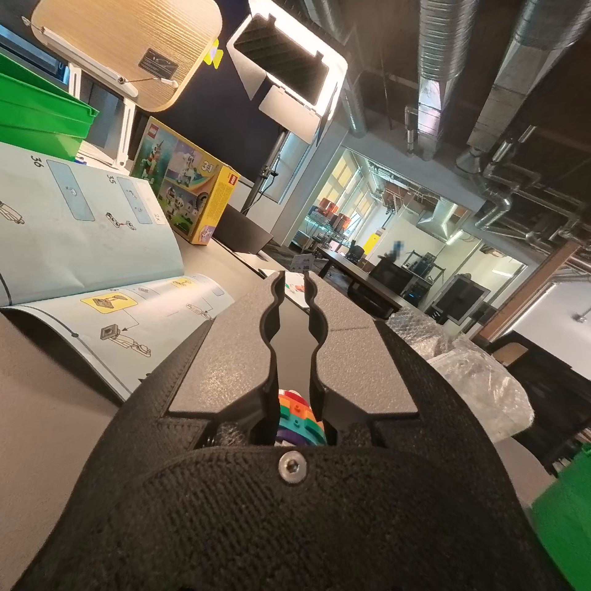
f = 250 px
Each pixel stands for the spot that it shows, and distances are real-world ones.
Point (404, 275) is how far from point (111, 128)? Point (404, 275) lies at a distance from point (111, 128) of about 10.8ft.
which one closer to camera, point (404, 275) or point (111, 128)? Of point (404, 275) and point (111, 128), the shallower in depth is point (111, 128).
Depth check: is point (456, 55) in front of point (253, 259) from the camera's point of view? Reply YES or NO. NO
how far between point (456, 55) and point (253, 259) The distance of point (456, 55) from point (253, 259) is about 10.3ft.
need distance point (554, 30) to point (41, 412) The distance of point (554, 30) from point (41, 412) is about 10.4ft.
the depth at point (554, 30)? Measured from the camera, point (554, 30) is 5.7ft away.
